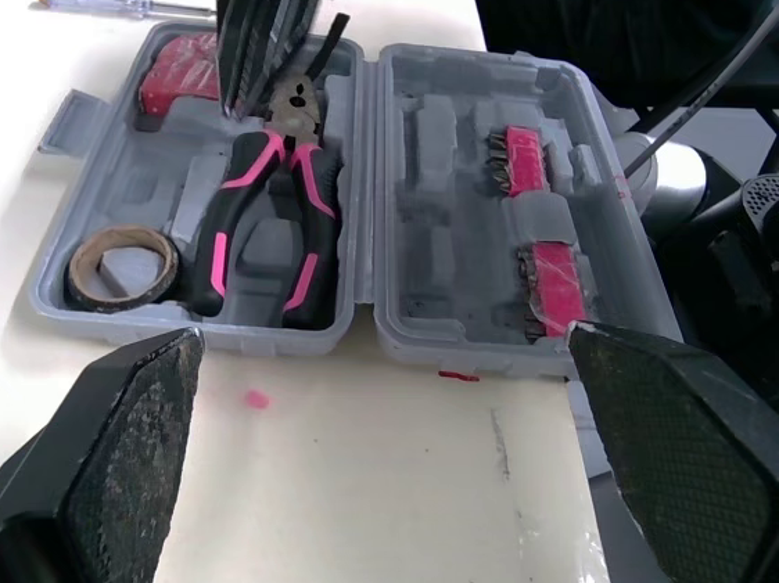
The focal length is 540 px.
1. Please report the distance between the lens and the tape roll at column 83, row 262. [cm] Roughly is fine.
22 cm
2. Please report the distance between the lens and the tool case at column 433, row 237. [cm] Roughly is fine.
25 cm
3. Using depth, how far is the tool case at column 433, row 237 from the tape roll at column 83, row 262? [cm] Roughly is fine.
15 cm
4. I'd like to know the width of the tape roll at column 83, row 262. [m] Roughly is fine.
0.04 m
